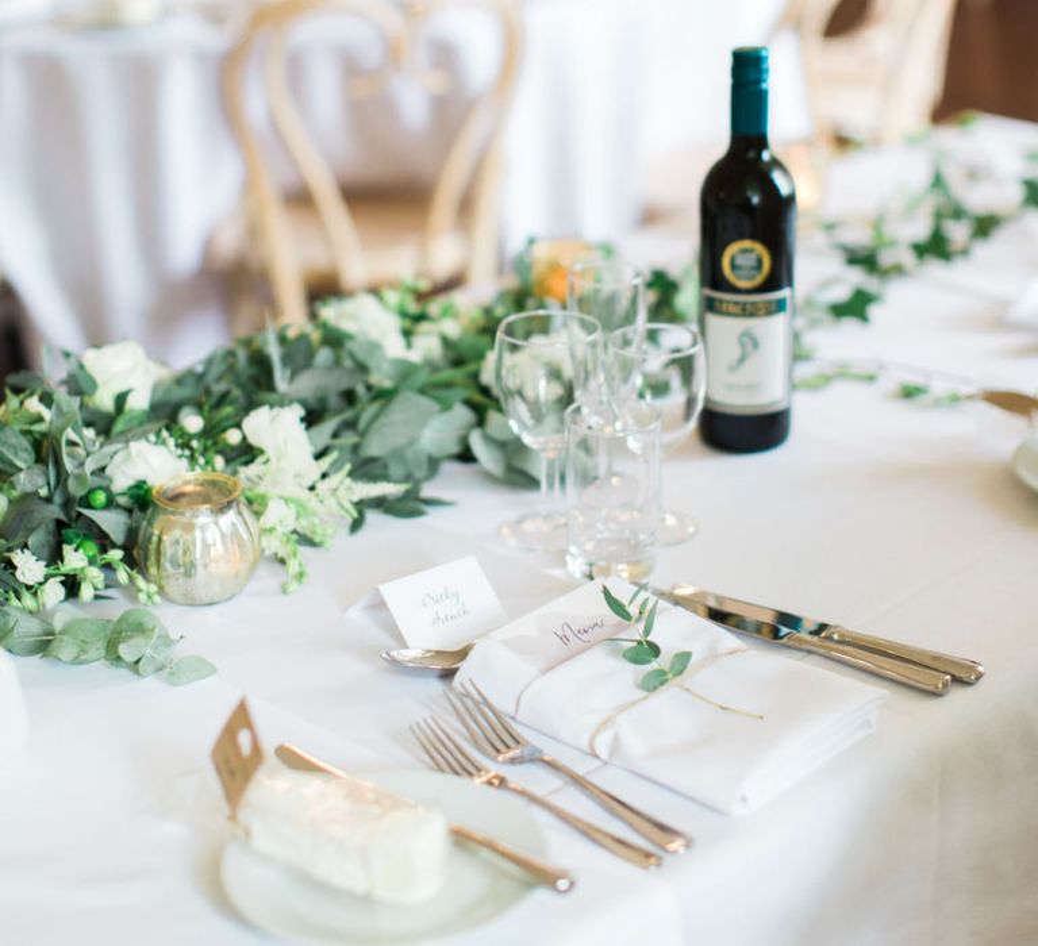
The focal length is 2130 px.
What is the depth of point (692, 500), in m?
1.519
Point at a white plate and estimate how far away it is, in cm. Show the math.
Position in the image: (383, 920)
Endpoints: (242, 912), (542, 837)
Size in pixels = sqrt((542 - 242)**2 + (912 - 837)**2) = 309 px
True size ~ 15.4 cm
Distance = focal length * true size / size in pixels = 2130 * 15.4 / 309 = 106.2 cm
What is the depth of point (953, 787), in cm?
120.0
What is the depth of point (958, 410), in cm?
167.1
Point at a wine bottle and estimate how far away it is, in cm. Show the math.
Position in the image: (748, 275)
Endpoints: (748, 47), (748, 449)
Size in pixels = 449 - 47 = 402 px
True size ~ 28.5 cm
Distance = focal length * true size / size in pixels = 2130 * 28.5 / 402 = 151.0 cm
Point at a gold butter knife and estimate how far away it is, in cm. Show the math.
Position in the image: (458, 831)
Endpoints: (277, 748), (572, 885)
Size in pixels = sqrt((572 - 277)**2 + (885 - 748)**2) = 325 px
True size ~ 16.4 cm
Distance = focal length * true size / size in pixels = 2130 * 16.4 / 325 = 107.5 cm
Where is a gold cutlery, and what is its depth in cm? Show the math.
Position in the image: (815, 633)
Endpoints: (656, 592), (983, 673)
Size in pixels = sqrt((983 - 656)**2 + (673 - 592)**2) = 337 px
True size ~ 20.4 cm
Distance = focal length * true size / size in pixels = 2130 * 20.4 / 337 = 128.9 cm
